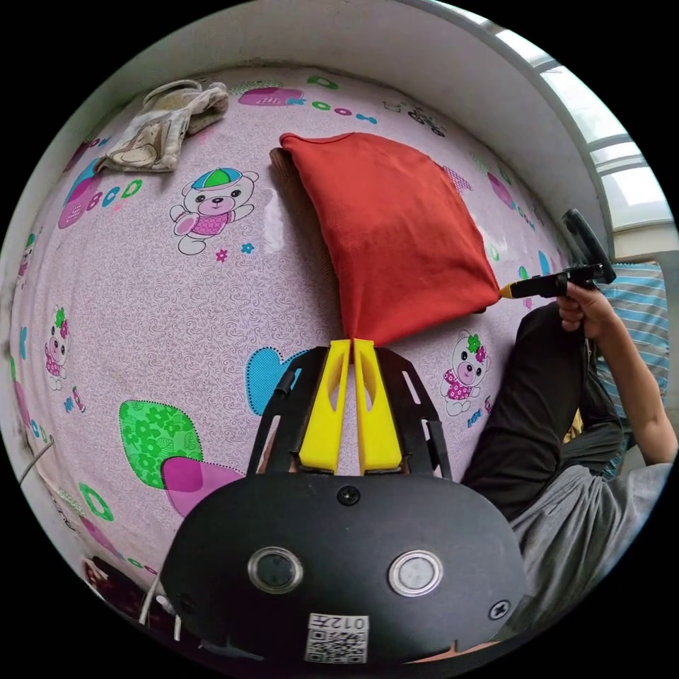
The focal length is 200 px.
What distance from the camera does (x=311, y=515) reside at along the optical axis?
0.041 m

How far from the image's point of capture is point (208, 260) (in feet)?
0.619

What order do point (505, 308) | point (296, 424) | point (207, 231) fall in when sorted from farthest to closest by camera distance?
point (505, 308), point (207, 231), point (296, 424)

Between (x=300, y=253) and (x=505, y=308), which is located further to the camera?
(x=505, y=308)

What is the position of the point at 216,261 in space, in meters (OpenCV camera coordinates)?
(-0.146, -0.097, 0.191)

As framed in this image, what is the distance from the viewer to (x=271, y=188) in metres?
0.207

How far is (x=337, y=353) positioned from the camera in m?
0.113

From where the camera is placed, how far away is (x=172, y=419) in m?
0.171

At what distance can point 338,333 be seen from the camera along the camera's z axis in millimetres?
229

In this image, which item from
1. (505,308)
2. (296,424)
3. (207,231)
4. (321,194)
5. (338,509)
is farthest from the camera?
(505,308)

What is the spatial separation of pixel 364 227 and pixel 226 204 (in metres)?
0.187

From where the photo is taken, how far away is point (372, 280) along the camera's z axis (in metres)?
0.180

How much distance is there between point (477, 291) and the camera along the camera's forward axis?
0.790ft

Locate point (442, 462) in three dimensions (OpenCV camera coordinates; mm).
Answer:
(37, 44, 61)

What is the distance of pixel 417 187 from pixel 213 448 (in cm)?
39.6

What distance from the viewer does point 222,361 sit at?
0.627ft

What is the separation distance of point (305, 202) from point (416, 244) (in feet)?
0.497

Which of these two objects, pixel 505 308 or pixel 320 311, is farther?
pixel 505 308

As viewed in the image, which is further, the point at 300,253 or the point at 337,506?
the point at 300,253

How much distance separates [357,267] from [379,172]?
13.3 cm

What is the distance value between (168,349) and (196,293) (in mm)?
70

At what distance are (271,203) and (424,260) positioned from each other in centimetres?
20.2

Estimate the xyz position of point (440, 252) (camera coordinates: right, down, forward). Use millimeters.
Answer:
(116, -111, 206)
